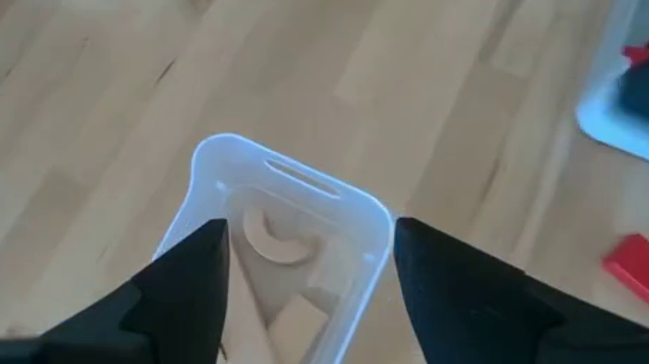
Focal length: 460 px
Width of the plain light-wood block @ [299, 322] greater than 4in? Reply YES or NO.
NO
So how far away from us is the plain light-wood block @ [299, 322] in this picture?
It's roughly 12.7in from the lens.
